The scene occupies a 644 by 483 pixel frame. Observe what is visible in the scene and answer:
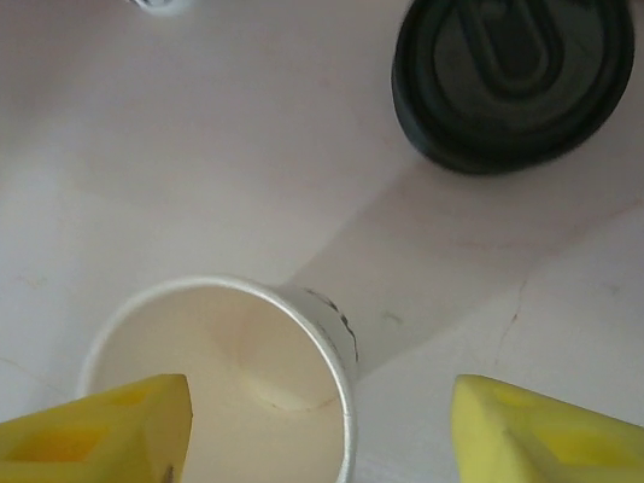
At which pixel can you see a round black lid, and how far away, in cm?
(513,54), 18.2 cm

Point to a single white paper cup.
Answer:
(221,374)

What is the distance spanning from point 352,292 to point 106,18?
0.705ft

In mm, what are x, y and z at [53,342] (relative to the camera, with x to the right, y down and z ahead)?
(-158, 59, 276)

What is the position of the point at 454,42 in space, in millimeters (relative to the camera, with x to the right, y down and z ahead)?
(52, -78, 184)

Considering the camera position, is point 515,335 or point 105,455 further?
point 515,335

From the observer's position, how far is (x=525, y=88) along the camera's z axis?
184mm

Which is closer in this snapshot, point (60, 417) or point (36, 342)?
point (60, 417)

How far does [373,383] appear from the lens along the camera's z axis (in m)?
0.239

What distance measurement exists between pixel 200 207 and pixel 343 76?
10.3 centimetres

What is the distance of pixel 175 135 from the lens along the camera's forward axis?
263 millimetres

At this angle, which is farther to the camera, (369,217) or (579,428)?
(369,217)

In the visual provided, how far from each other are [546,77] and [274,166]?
13.4cm

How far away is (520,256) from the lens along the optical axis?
0.227m

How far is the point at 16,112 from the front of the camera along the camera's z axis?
28.4 centimetres

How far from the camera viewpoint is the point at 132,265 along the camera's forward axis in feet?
0.875

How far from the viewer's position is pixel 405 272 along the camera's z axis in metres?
0.237

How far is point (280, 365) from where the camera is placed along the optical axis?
0.249 meters

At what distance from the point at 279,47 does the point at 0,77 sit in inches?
7.11
